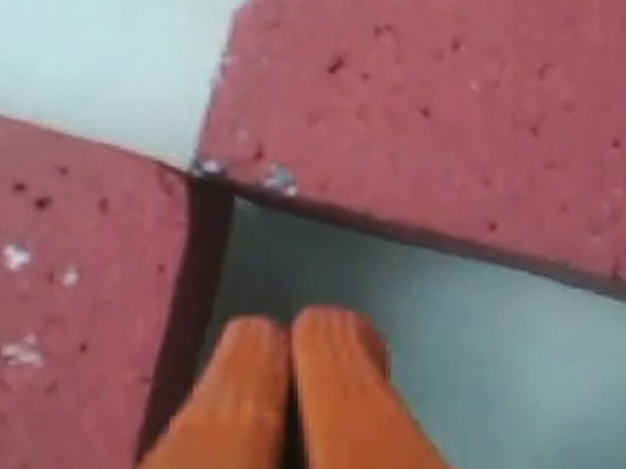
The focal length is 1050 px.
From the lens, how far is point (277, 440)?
0.305 feet

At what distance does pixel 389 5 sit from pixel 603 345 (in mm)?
76

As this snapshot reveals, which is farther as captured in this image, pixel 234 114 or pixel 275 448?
pixel 234 114

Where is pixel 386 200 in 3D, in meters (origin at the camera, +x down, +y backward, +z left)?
(-0.004, -0.131, -0.009)

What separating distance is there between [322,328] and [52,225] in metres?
0.04

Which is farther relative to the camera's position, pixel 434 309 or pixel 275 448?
pixel 434 309

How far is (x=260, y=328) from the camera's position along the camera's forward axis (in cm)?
11.3

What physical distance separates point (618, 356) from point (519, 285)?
19 mm

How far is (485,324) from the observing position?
179 mm

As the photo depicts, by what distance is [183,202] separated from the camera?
131mm

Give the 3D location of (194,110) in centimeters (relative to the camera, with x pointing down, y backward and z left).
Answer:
(-2.1, -18.1, 2.1)

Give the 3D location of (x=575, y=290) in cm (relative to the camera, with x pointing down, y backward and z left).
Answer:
(0.9, -17.9, -4.4)

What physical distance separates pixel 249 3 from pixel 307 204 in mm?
27

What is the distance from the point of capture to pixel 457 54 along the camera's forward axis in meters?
0.13

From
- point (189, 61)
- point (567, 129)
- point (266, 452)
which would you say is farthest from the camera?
point (189, 61)

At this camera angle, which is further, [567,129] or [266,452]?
[567,129]

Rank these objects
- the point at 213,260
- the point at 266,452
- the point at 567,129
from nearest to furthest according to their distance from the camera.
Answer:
the point at 266,452 < the point at 567,129 < the point at 213,260

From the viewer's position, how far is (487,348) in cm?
17.9

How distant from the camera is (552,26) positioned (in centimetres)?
13.1

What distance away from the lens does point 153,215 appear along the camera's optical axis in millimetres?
131

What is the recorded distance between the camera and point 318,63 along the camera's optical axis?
0.13 meters

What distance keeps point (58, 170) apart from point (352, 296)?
64mm

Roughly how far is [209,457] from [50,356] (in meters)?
0.05
